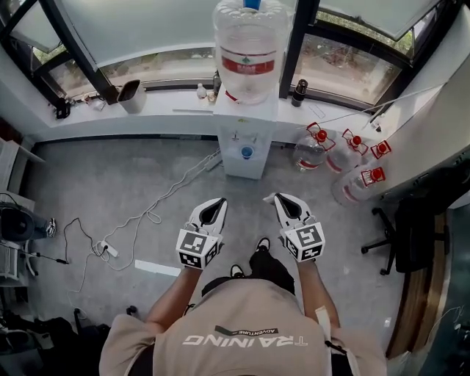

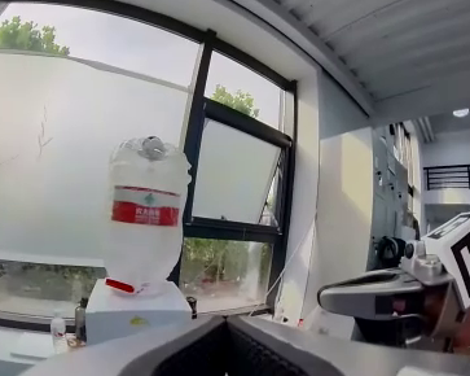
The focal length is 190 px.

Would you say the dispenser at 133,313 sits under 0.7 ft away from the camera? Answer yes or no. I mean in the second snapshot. No.
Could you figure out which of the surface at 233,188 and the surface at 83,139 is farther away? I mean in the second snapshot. The surface at 233,188 is the more distant one.
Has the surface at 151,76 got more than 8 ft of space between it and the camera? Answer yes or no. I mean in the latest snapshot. No.
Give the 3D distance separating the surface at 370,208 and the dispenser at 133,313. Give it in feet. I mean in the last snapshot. About 4.3 ft apart.
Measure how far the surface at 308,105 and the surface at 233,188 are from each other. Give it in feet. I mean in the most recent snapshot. About 3.4 ft apart.
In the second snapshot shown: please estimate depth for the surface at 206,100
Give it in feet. 4.4 ft from the camera.
